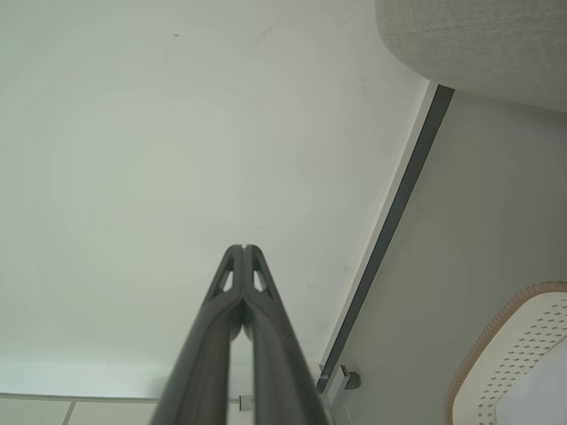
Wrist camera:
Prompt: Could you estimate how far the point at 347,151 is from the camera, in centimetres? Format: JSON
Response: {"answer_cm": 70.4}

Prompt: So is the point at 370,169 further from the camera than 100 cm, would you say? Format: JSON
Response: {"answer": false}

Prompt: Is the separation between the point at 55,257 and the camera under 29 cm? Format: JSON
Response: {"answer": false}

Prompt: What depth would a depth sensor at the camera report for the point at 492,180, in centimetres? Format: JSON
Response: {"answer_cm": 57.7}

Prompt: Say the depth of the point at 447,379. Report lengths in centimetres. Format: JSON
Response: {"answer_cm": 61.0}

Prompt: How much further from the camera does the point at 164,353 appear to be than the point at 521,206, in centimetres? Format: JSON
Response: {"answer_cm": 41.2}

